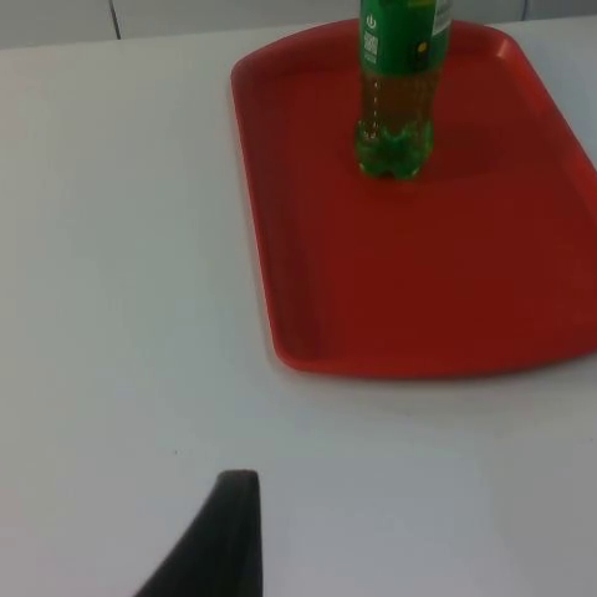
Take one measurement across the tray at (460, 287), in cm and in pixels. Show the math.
Physical size ~ 25.8 cm
Opposite edges: (253, 223), (595, 169)
Apparent size = sqrt((595 - 253)**2 + (223 - 169)**2) = 346 px
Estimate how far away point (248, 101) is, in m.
0.645
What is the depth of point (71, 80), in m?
0.689
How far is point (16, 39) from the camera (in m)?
0.717
